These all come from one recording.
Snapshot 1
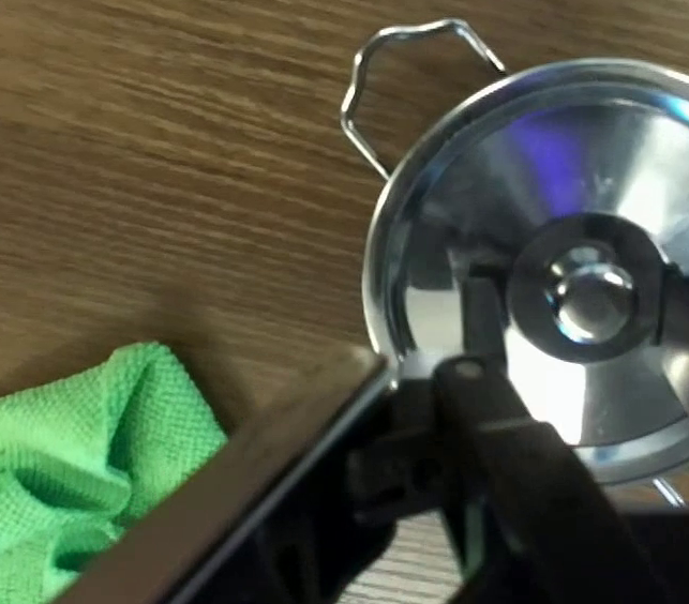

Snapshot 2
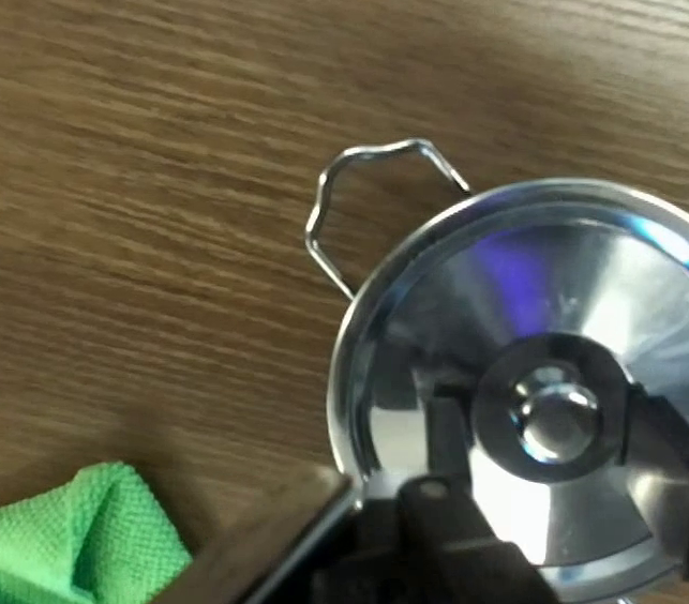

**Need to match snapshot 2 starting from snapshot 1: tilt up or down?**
up

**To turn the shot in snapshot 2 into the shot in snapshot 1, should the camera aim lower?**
yes

